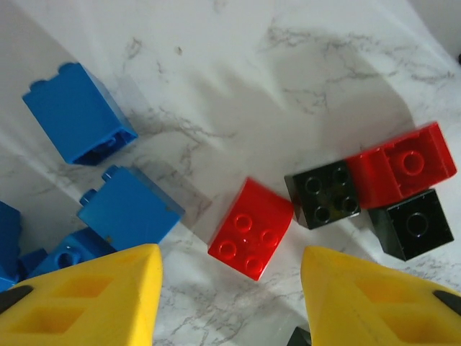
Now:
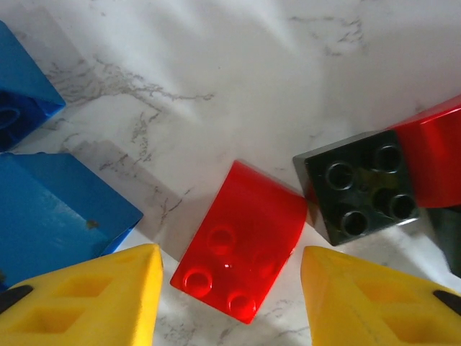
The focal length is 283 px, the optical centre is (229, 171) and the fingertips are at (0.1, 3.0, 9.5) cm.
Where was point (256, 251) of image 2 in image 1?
[263, 232]
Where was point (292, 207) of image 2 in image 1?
[284, 206]
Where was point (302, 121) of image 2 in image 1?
[290, 153]
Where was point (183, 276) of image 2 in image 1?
[218, 246]
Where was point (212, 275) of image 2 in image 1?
[236, 246]
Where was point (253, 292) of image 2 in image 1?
[261, 257]
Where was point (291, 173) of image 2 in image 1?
[283, 186]
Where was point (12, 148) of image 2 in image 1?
[100, 163]
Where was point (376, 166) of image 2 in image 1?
[334, 180]
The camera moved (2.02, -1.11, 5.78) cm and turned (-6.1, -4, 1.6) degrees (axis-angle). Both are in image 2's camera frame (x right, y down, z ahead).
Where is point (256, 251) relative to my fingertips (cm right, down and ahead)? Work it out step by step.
Same point in image 1: (263, 232)
Lens distortion: small
Corrected for the turn = (263, 232) rotated by (6.1, 4, -1.6) degrees = (284, 200)
Shift in y = 200 - 251 = -51 px
Pixels from centre = 200 - 171 = 29 px
Depth = (focal length · move down - pixels from centre · move ahead) / shift = (283 · (-1.11) - 29 · 5.78) / (-51) = (-314.13 - 167.62) / (-51) = -481.75 / (-51) = 9.4 cm
Right of the camera = (x - centre x) · depth / focal length = (256 - 229) · 9.4 / 283 = 0.9 cm
Down from the camera = (y - centre y) · depth / focal length = (251 - 171) · 9.4 / 283 = 2.7 cm
Offset = (right, down, depth) - fingertips = (0.9, 2.7, 9.4) - (0.1, 3.0, 9.5) = (0.8, -0.3, -0.1) cm
Between the fingers? yes
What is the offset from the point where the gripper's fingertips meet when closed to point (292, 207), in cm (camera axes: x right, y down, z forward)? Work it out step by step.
Same point in image 1: (284, 206)
Lens distortion: small
Corrected for the turn = (284, 206) rotated by (6.1, 4, -1.6) degrees = (305, 174)
Shift in y = 174 - 207 = -33 px
Pixels from centre = 174 - 171 = 3 px
Depth = (focal length · move down - pixels from centre · move ahead) / shift = (283 · (-1.11) - 3 · 5.78) / (-33) = (-314.13 - 17.34) / (-33) = -331.47 / (-33) = 10.0 cm
Right of the camera = (x - centre x) · depth / focal length = (292 - 229) · 10.0 / 283 = 2.2 cm
Down from the camera = (y - centre y) · depth / focal length = (207 - 171) · 10.0 / 283 = 1.3 cm
Offset = (right, down, depth) - fingertips = (2.2, 1.3, 10.0) - (0.1, 3.0, 9.5) = (2.1, -1.7, 0.5) cm
Between the fingers? maybe
